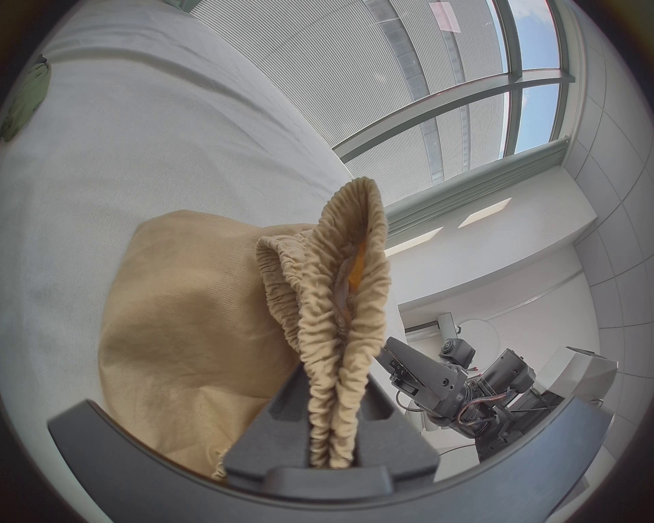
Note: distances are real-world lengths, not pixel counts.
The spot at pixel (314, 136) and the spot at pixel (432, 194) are 1.22 m apart.
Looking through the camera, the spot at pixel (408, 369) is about 0.13 m away.
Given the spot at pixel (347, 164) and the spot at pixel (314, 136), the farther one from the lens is the spot at pixel (347, 164).
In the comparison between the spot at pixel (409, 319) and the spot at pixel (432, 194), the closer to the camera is the spot at pixel (432, 194).
